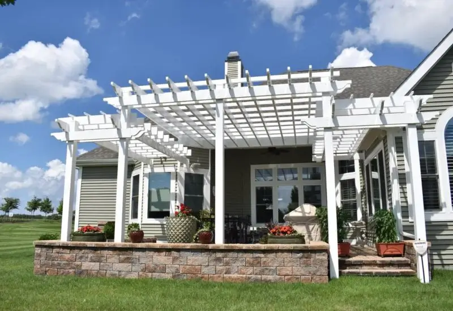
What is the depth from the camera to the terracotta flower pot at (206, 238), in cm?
669.5
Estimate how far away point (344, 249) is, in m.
6.910
